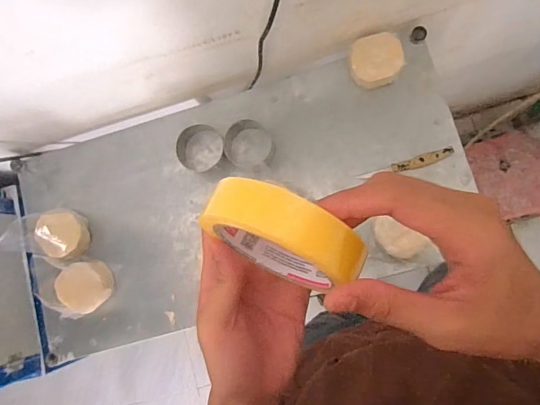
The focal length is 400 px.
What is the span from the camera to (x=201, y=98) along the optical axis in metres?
0.769

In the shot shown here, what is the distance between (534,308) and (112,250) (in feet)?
2.248

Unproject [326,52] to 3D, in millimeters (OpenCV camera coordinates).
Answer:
(100, -263, 709)

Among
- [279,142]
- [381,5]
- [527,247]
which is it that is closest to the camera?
[381,5]

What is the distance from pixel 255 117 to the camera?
0.727 m

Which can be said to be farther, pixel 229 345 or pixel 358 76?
pixel 358 76

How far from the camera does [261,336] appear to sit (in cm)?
28.7

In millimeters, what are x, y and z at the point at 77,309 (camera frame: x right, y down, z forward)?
(-324, 180, 681)

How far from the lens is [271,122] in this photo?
2.374 feet

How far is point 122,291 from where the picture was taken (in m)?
0.736

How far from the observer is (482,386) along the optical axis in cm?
31.3

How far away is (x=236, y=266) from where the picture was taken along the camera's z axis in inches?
10.46

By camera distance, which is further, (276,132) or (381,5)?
(276,132)

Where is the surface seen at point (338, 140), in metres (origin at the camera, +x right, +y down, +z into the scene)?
(0.122, -0.110, 0.711)

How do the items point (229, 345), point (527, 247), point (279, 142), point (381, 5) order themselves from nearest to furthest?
point (229, 345) → point (381, 5) → point (279, 142) → point (527, 247)

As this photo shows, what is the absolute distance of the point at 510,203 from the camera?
113.7 centimetres

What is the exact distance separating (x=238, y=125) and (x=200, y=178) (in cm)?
12.2

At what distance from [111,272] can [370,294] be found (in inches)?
24.95

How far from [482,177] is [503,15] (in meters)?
0.520

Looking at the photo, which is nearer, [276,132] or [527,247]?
[276,132]

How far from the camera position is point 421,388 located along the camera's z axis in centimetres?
33.9

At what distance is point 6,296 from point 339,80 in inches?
29.63

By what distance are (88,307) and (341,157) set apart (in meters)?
0.505
